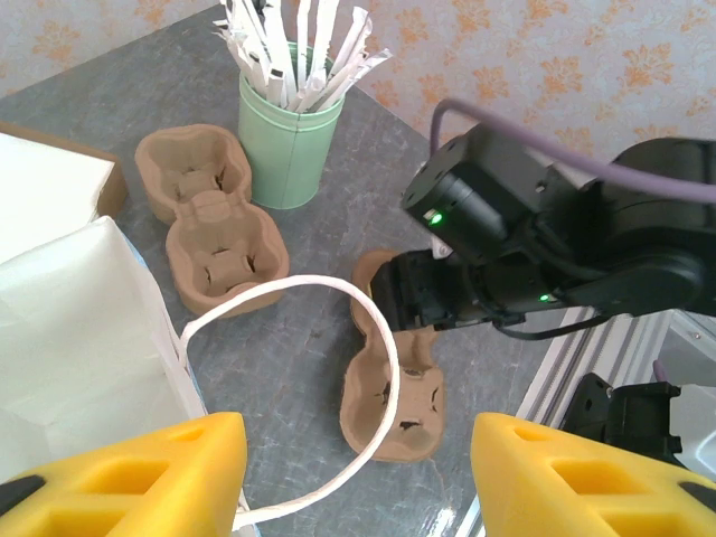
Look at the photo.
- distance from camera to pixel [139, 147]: 44.8 centimeters
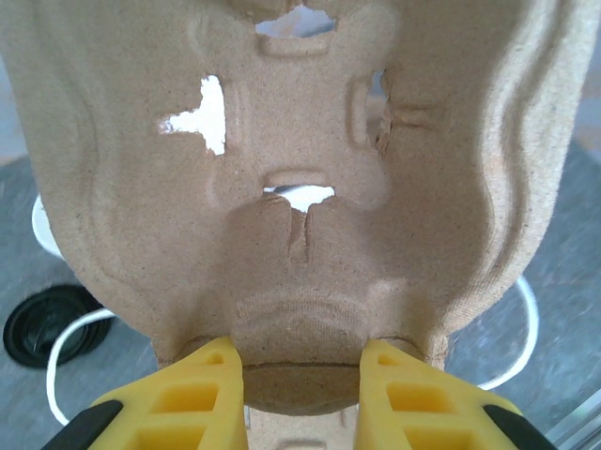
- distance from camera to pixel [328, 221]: 9.1 centimeters
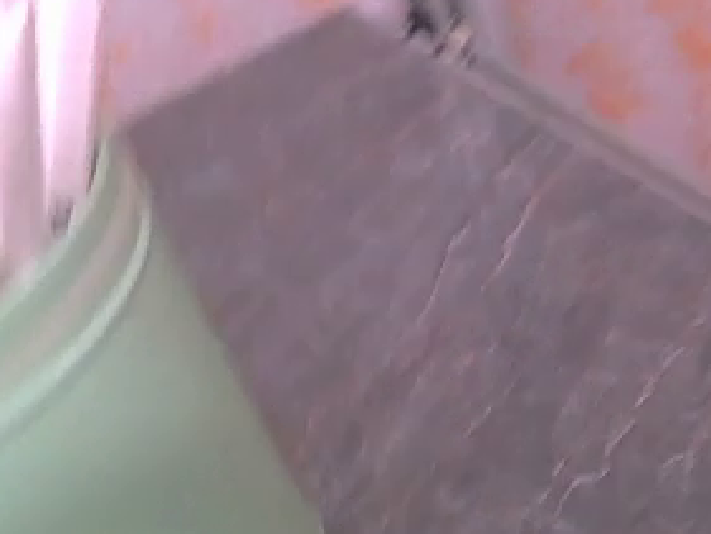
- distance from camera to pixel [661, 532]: 28.1 centimeters
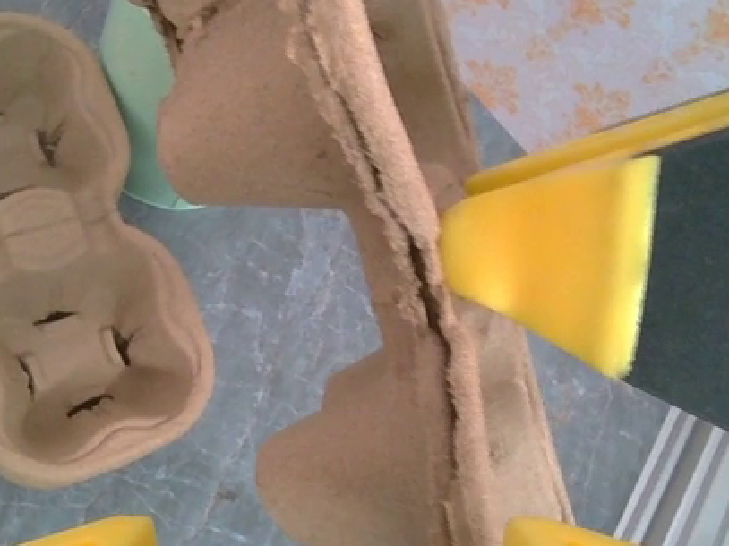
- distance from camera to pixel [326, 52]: 9.4 centimeters
